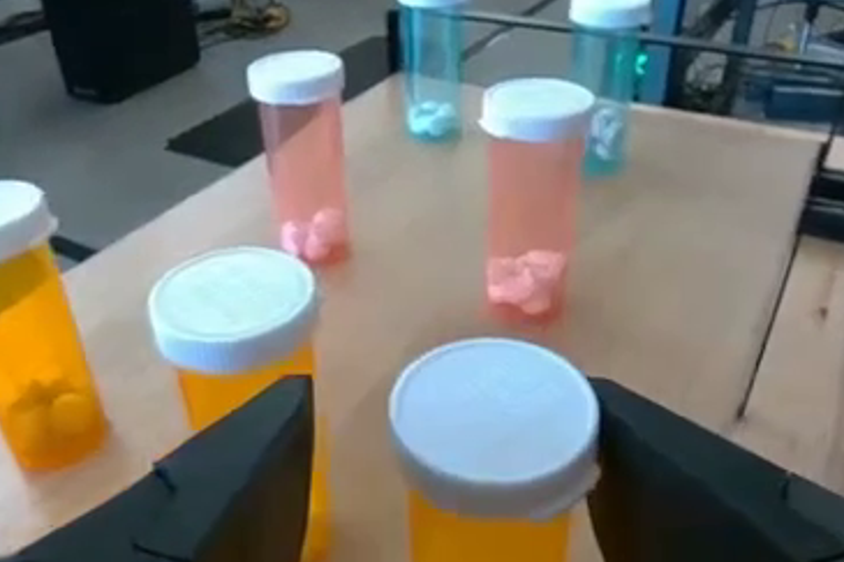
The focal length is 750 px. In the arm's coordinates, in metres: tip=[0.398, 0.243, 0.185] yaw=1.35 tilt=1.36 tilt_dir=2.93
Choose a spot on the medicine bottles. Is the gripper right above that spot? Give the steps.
Medicine bottles: pixel (500, 521)
Spot straight below the gripper: (460, 414)
Error right in the image ~ 0.003 m
Error up in the image ~ -0.022 m
Image right, in the arm's axes = (cos(yaw), sin(yaw)) = (cos(1.35), sin(1.35)) = (0.219, 0.976)
Image up, in the arm's axes = (-sin(yaw), cos(yaw)) = (-0.976, 0.219)
Move = error right * image right + error up * image up = 0.003 * (0.219, 0.976) + (-0.022) * (-0.976, 0.219) = (0.022, -0.002) m
Goal = tip + move = (0.398, 0.243) + (0.022, -0.002) = (0.420, 0.241) m
Length of the move = sqrt(0.022**2 + (-0.002)**2) = 0.022 m
Lined up (within 0.02 m)? 0.022 >= 0.02, so no
